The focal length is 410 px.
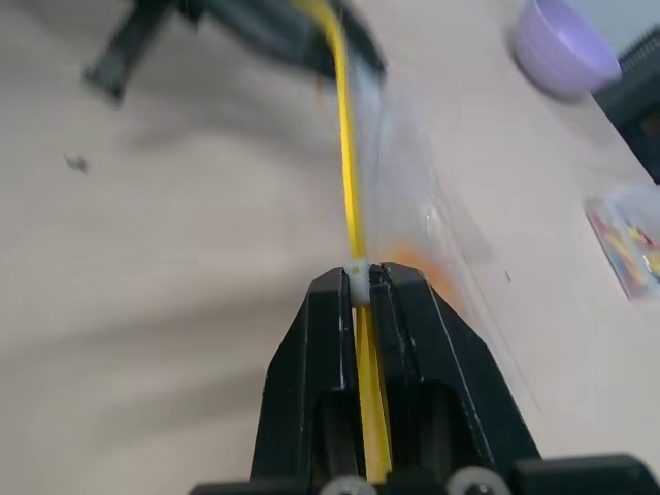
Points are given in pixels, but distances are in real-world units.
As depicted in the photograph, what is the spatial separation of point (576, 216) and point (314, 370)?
39.9 cm

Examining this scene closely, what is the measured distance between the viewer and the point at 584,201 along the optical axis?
40.3 centimetres

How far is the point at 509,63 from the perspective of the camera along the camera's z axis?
0.46 m

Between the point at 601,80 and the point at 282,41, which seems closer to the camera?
the point at 282,41

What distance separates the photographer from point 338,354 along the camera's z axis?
67 millimetres

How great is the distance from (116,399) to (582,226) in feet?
1.30

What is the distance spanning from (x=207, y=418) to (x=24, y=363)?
0.06m

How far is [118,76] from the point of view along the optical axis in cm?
15.8

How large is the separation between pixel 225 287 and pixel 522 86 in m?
0.42

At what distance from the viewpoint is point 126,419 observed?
14.0cm

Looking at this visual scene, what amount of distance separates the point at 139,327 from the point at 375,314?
0.12 metres

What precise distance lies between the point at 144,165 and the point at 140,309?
0.223 feet

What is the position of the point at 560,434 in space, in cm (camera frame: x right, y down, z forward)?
(14.2, 11.3, 24.5)

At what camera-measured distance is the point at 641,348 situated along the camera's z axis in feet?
1.11

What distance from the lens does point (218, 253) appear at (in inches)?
7.27

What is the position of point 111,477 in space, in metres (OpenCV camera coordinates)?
(-0.069, 0.074, 0.131)

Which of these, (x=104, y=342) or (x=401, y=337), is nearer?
(x=401, y=337)

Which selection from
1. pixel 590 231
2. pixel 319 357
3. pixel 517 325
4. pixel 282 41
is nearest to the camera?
pixel 319 357

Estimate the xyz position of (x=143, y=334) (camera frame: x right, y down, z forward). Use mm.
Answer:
(-69, 33, 155)

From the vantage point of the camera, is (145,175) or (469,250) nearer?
(145,175)

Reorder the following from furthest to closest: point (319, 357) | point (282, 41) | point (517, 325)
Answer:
1. point (517, 325)
2. point (282, 41)
3. point (319, 357)

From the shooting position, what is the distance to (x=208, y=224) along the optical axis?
0.19 m

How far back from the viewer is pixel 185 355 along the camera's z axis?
15.9 centimetres
